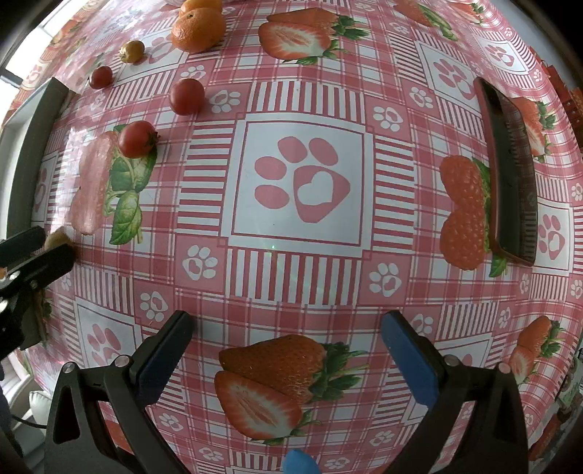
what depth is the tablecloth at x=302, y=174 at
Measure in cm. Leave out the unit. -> 10.9
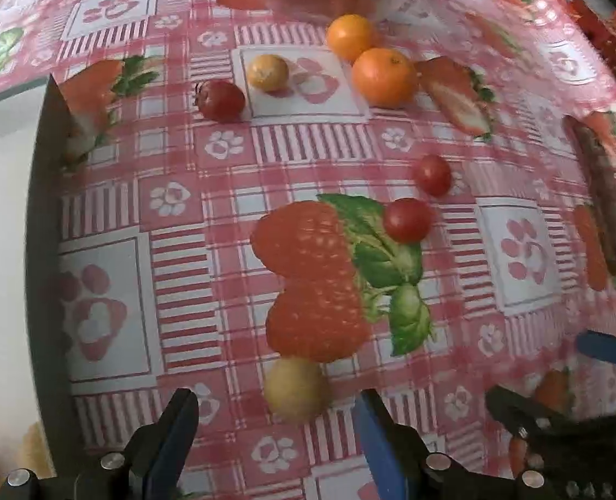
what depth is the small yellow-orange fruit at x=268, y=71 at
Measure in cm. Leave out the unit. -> 15.9
